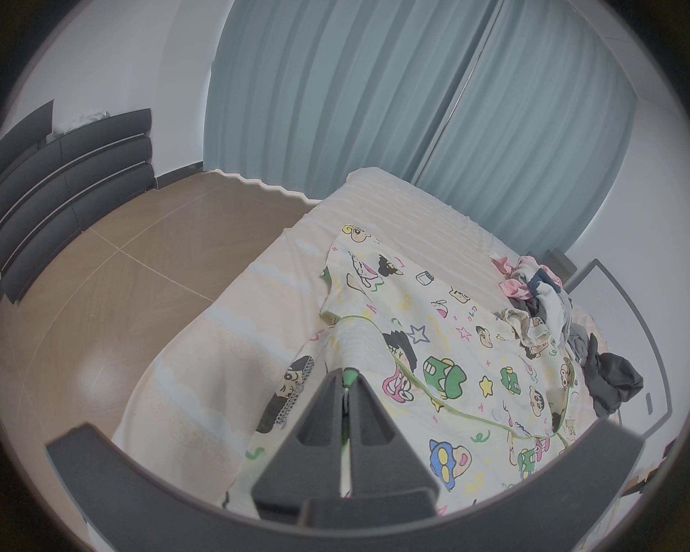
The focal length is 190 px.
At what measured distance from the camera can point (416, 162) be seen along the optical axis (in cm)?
102.6

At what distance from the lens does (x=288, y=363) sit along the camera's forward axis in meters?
0.14

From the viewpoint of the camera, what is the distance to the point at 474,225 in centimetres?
86.5

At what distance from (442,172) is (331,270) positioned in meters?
1.25

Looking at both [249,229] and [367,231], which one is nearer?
[367,231]

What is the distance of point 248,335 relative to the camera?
147 mm

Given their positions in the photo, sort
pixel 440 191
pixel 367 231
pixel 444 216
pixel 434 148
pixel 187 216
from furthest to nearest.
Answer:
pixel 440 191 > pixel 434 148 > pixel 187 216 > pixel 444 216 > pixel 367 231

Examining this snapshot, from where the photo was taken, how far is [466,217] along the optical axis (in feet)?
3.06

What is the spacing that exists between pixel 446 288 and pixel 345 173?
1.17m

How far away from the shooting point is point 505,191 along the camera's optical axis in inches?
39.30

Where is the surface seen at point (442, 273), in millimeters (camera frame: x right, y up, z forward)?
(193, 4, 340)

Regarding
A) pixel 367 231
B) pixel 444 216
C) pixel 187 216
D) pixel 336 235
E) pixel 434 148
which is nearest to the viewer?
pixel 336 235

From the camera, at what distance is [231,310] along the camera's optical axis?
160 mm

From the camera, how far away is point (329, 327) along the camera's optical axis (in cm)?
17.5

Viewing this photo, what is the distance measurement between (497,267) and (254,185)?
5.285 ft

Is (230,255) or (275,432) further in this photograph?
(230,255)

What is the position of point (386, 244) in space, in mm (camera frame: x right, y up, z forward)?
(78, 58, 339)

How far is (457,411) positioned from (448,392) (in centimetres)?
2.0

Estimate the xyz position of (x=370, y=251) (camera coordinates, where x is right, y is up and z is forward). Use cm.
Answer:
(4.1, 3.7, 28.2)

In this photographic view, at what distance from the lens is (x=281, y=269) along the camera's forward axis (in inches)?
8.62

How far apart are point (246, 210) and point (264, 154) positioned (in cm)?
52.1

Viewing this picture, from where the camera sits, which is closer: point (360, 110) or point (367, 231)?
point (367, 231)

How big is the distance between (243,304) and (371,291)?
0.484 feet
